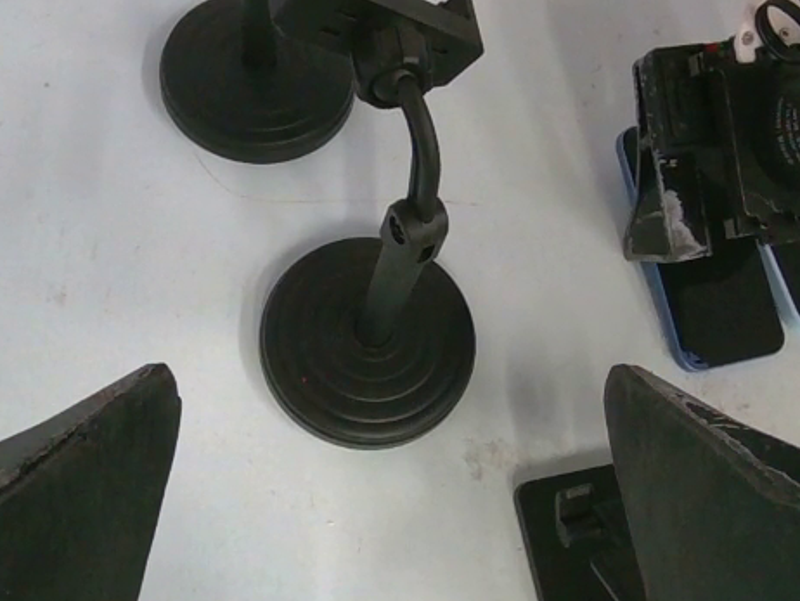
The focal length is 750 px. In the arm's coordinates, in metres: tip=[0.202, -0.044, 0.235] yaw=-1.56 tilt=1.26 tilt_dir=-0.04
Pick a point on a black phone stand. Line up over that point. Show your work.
Black phone stand: pixel (367, 321)
Where the gripper would land: (320, 501)
Offset right in the image: about 0.016 m
Offset up in the image: about 0.075 m
Image right, in the arm's axes = (cos(yaw), sin(yaw)) = (cos(-1.56), sin(-1.56)) = (0.011, -1.000)
Image up, in the arm's axes = (-sin(yaw), cos(yaw)) = (1.000, 0.011)
Move = offset right * image right + offset up * image up = 0.016 * (0.011, -1.000) + 0.075 * (1.000, 0.011) = (0.075, -0.015) m
Target = tip + move = (0.202, -0.044) + (0.075, -0.015) = (0.277, -0.059) m
Length of the move = sqrt(0.075^2 + (-0.015)^2) = 0.076 m
Lined up before moving (within 0.02 m)? 0.076 >= 0.02, so no
